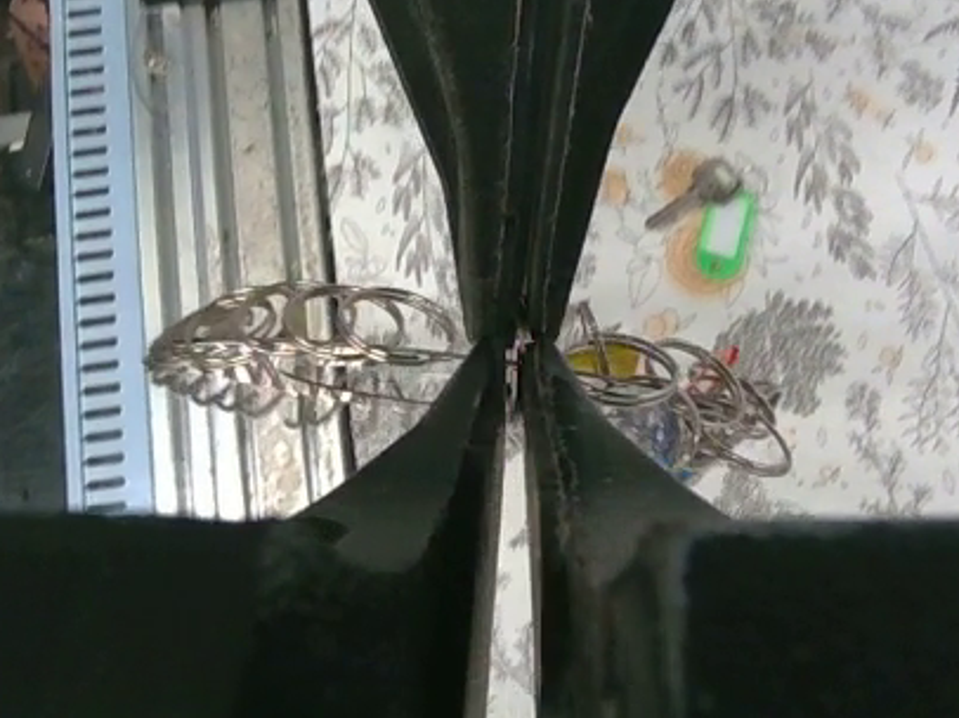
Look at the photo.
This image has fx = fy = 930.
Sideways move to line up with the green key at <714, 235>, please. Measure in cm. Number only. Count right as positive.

9.6

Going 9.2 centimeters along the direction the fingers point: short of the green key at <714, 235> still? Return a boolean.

true

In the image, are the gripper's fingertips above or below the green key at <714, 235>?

below

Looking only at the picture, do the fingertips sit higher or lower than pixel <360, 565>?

higher

